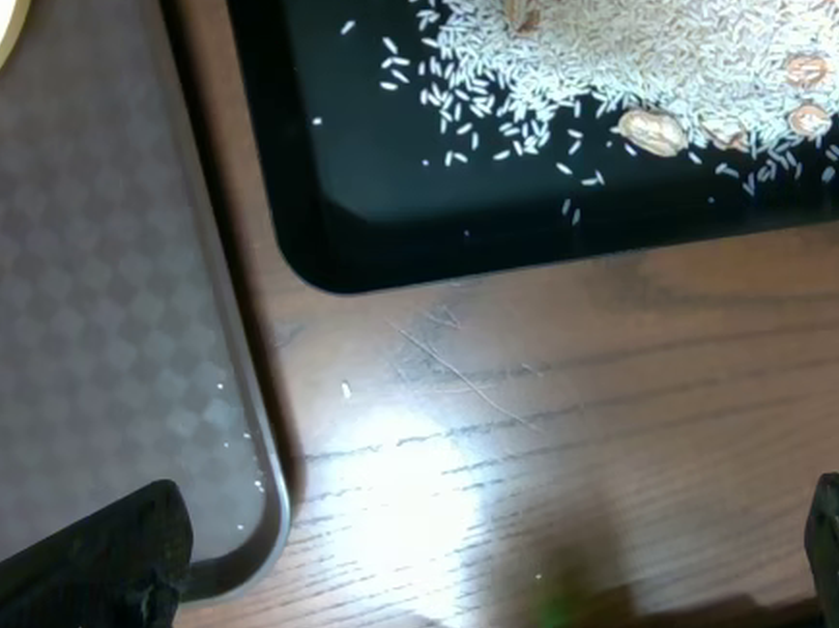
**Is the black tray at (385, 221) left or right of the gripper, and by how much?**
0.043 m left

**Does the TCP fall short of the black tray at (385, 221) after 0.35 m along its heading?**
No

